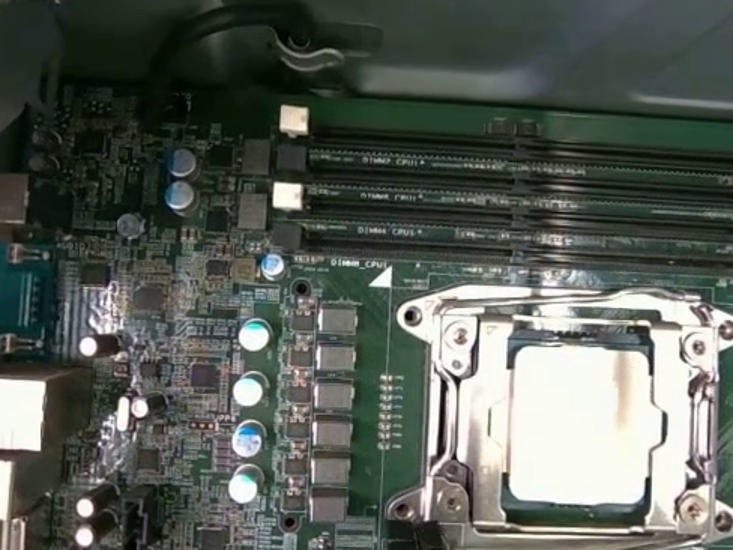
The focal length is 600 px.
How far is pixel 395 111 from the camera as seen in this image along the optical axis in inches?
6.82

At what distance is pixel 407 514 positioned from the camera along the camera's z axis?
0.169 metres

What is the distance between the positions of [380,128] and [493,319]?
63mm

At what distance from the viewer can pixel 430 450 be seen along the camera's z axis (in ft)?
0.545

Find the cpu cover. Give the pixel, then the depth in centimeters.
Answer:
(696,410), 17.0 centimeters

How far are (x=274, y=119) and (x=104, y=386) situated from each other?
9.0cm

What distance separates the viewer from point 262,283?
16.9cm

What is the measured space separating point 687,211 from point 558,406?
0.070 metres

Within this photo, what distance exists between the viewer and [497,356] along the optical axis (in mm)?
166

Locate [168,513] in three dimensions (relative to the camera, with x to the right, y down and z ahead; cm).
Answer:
(-5.6, 6.7, 16.5)

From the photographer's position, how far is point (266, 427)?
0.549 feet

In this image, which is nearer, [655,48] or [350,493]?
[655,48]

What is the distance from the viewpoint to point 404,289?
0.563 ft

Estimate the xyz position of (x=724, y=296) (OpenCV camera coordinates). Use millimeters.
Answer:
(107, 7, 178)

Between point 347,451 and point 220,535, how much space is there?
0.140 feet

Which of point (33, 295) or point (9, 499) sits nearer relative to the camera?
point (9, 499)

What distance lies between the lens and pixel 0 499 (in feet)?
0.448
